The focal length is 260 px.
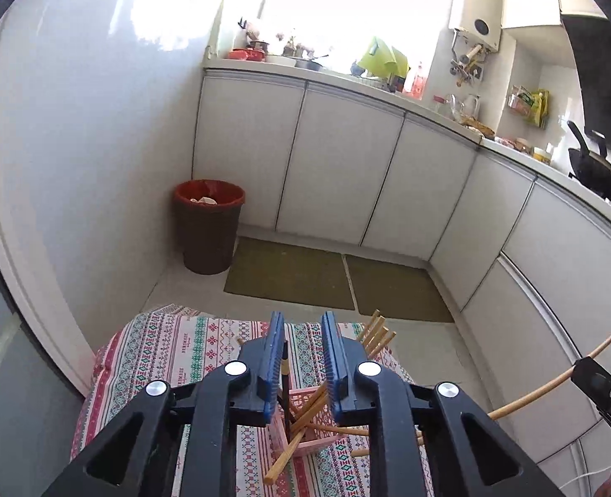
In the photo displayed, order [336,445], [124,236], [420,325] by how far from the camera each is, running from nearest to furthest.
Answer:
[336,445] < [124,236] < [420,325]

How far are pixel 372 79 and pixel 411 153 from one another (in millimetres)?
605

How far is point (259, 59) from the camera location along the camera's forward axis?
88.1cm

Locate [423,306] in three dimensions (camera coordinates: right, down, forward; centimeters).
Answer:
(54.1, 26.1, 107.8)

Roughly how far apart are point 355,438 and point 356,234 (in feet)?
3.136

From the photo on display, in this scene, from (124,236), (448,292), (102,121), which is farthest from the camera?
(448,292)

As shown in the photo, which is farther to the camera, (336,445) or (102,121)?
(102,121)

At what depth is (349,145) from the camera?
0.961m

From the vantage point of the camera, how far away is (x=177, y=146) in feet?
2.576

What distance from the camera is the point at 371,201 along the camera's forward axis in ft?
3.595

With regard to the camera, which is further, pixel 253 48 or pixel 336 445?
pixel 253 48

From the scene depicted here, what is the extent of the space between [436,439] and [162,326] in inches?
18.92

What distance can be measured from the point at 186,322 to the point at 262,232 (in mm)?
774

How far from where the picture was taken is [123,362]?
329mm

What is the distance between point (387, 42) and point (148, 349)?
1.509 m

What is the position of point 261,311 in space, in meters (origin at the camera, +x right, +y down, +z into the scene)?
(-0.151, 0.217, 0.863)

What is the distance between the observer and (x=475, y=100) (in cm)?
114.8

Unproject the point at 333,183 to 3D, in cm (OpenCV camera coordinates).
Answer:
(11.6, -26.9, 105.1)

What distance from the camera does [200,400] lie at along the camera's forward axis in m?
0.061

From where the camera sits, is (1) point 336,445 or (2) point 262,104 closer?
(1) point 336,445

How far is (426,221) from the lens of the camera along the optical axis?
45.17 inches

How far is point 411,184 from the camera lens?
3.445ft

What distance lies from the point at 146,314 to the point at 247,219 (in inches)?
29.81
